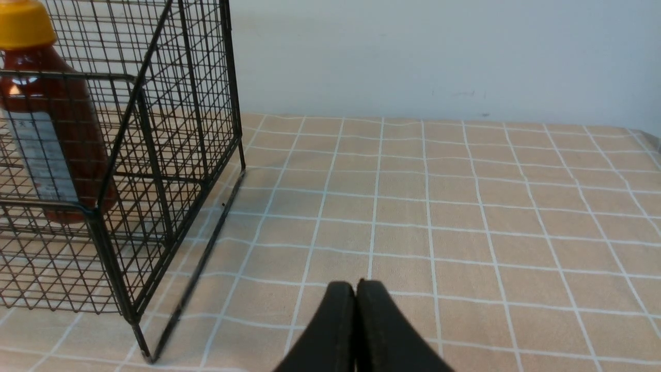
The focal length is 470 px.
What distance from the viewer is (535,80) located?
55.8 centimetres

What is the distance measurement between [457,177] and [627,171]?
17.4cm

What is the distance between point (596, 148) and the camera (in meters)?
0.510

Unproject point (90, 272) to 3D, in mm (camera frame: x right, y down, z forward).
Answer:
(-183, 57, 344)

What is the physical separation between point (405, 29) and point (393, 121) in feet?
0.344

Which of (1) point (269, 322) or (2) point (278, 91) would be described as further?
(2) point (278, 91)

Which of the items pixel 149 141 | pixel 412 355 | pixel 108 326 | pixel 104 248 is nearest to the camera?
pixel 412 355

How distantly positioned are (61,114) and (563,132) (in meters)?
0.497

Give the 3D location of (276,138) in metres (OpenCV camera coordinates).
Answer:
(-0.071, -0.062, 0.518)

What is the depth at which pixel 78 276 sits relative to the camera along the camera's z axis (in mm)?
341

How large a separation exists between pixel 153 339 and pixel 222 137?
219mm

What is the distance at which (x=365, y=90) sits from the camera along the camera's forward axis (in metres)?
0.588

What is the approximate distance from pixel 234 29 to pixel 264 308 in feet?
1.233

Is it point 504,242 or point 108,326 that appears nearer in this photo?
point 108,326

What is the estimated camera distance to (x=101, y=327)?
30.3 cm

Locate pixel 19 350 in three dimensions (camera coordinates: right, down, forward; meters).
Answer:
(-0.196, 0.095, 0.286)

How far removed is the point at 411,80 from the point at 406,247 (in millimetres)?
273

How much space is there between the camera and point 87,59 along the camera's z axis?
0.538m

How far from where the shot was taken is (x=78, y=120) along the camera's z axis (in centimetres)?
30.3

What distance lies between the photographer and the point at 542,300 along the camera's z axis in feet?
1.083

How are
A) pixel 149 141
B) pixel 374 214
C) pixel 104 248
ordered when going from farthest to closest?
pixel 374 214 > pixel 149 141 > pixel 104 248

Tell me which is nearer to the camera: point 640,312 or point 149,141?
point 149,141

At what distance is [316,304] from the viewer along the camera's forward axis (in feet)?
1.057
